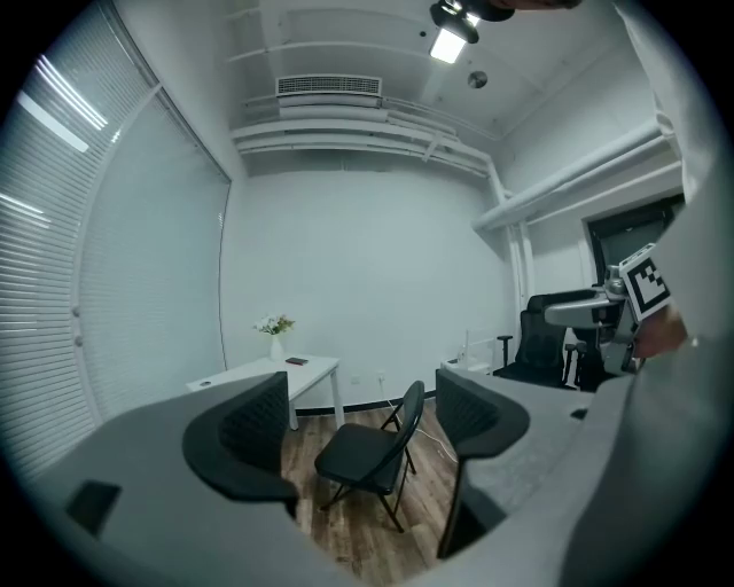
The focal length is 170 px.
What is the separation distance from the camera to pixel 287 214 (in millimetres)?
1624

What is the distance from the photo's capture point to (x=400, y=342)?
172.6 centimetres

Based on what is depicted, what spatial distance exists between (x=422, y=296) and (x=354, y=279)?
743 millimetres

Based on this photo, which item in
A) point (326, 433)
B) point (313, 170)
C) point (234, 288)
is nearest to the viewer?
point (326, 433)

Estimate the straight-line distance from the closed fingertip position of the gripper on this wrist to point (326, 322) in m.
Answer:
1.581

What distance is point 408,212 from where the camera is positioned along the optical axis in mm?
1840

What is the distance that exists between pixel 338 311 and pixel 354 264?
0.491m

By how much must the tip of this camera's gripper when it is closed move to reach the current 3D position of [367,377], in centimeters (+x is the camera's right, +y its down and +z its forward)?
(1.0, 83.3, 154.0)

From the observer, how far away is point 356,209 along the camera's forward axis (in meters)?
1.745

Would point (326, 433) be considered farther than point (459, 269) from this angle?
No

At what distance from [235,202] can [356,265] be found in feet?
4.610

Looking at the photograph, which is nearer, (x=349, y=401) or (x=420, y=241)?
(x=349, y=401)

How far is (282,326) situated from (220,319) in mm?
616

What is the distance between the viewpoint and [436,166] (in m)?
1.972

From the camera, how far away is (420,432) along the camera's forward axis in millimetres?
1213

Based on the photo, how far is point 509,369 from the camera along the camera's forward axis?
3.920 ft

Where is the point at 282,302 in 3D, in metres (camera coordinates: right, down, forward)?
(-0.800, 0.107, 1.568)

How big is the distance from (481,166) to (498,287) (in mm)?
1610

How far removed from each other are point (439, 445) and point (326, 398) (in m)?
1.129

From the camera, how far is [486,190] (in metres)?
2.050

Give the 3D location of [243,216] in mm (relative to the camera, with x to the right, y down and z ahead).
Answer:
(-1309, -806, 1544)

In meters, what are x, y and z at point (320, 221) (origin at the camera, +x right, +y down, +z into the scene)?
(-0.465, -0.714, 1.675)

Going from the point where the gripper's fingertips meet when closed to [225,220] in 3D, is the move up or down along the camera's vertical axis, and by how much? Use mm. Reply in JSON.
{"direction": "up", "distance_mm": 697}

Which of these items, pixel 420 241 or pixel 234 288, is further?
pixel 420 241

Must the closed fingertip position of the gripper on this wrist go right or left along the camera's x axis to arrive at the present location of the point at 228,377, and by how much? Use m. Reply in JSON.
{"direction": "left", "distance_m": 0.822}

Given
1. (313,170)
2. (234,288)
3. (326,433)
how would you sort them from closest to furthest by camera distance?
(326,433)
(234,288)
(313,170)

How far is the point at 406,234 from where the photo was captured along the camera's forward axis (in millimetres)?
1814
